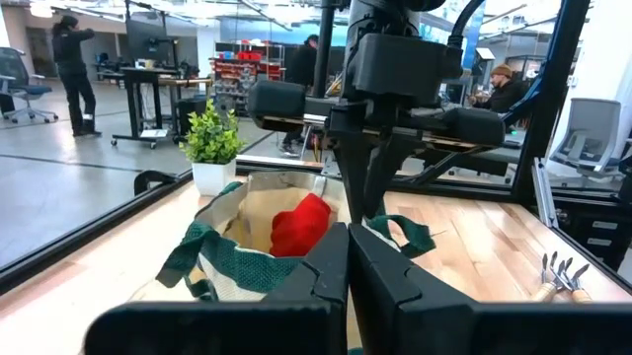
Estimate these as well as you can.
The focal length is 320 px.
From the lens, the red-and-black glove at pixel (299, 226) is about 292 mm away.
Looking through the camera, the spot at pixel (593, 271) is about 457 mm away.
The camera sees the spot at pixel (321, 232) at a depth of 296 mm.
